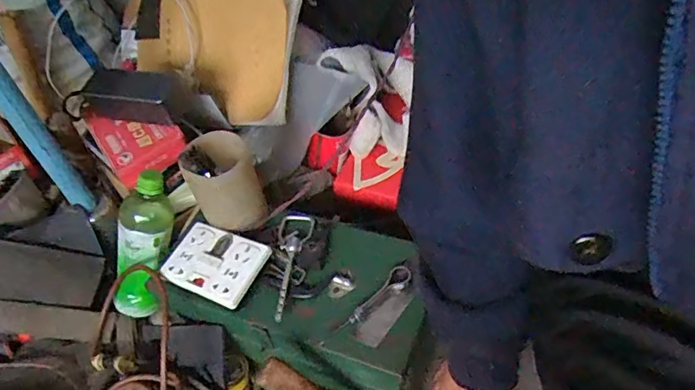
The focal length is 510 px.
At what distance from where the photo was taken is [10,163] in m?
0.741

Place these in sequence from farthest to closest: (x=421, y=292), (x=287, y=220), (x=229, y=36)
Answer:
(x=229, y=36)
(x=287, y=220)
(x=421, y=292)

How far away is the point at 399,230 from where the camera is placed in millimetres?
636

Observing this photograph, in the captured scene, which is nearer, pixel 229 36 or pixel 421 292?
pixel 421 292

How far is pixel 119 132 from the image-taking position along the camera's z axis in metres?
0.675

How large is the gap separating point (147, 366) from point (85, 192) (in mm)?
263

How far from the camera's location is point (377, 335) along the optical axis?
1.778 ft

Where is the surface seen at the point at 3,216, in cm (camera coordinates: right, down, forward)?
(-49.7, 3.0, 73.7)

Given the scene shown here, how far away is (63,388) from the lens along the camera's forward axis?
63.1 cm

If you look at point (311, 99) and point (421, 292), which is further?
point (311, 99)

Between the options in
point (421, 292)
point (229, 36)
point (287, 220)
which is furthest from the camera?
point (229, 36)

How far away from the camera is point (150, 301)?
2.223ft

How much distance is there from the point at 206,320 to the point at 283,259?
116 mm

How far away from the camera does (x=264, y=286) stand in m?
0.596

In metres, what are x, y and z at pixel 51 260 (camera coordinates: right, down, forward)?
(-0.404, 0.089, 0.698)

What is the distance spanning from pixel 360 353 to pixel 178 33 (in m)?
0.543

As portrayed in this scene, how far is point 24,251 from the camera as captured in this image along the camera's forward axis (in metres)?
0.685

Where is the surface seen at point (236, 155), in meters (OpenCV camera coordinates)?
(-0.137, -0.049, 0.634)

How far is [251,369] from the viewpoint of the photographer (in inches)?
25.70

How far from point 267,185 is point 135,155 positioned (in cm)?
18.6

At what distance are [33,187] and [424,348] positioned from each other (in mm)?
624

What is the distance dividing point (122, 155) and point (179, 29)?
23.1 cm

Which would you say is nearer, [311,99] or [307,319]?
[307,319]
